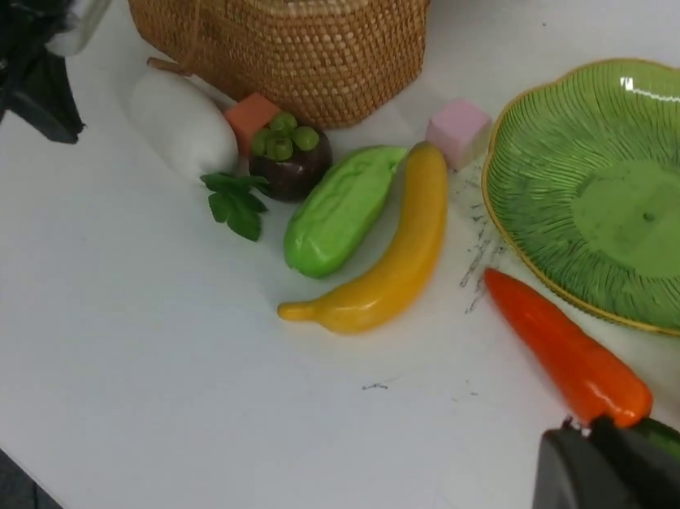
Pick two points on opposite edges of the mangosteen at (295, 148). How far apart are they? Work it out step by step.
Actual size ≈ 5.1 cm
Opposite edges: (267, 181), (313, 128)
Apparent size = sqrt((313 - 267)^2 + (181 - 128)^2) = 70 px
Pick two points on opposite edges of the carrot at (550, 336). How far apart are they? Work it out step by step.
Actual size ≈ 14.1 cm
Opposite edges: (486, 269), (633, 424)
Apparent size = sqrt((633 - 486)^2 + (424 - 269)^2) = 214 px
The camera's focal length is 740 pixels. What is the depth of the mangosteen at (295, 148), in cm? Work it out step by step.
Distance from the camera = focal length * actual size / apparent size = 740 * 5.1 / 70 = 53.9 cm
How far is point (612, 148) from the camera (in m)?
0.566
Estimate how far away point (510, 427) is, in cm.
46.1
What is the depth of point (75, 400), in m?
0.494
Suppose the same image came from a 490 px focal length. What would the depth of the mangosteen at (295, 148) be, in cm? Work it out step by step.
Distance from the camera = focal length * actual size / apparent size = 490 * 5.1 / 70 = 35.7 cm
